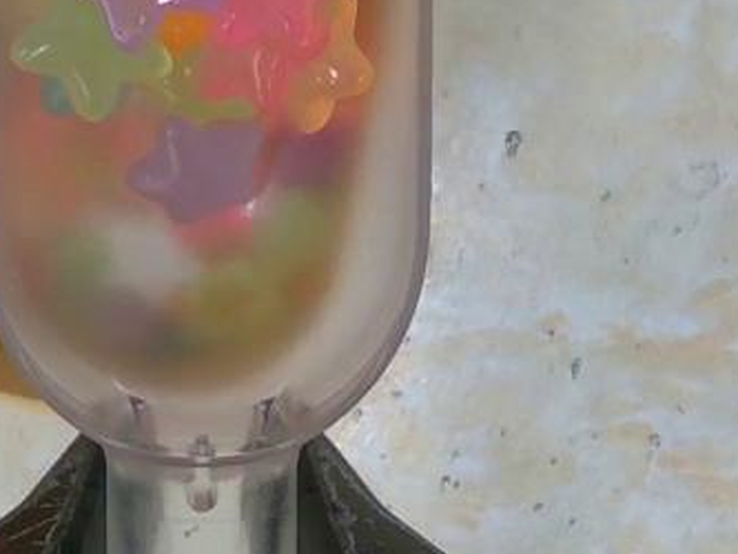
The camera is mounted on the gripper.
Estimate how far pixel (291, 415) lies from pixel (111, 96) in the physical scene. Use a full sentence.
Pixel (111, 96) and pixel (291, 415) sit about 45 mm from each other.
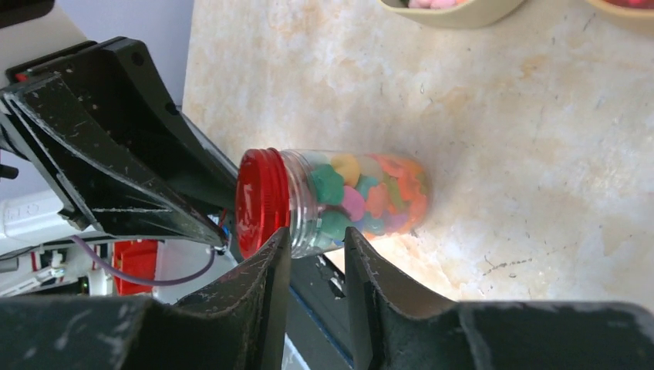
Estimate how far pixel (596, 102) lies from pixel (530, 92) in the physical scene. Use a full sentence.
Pixel (530, 92) and pixel (596, 102) sit about 32 mm from each other.
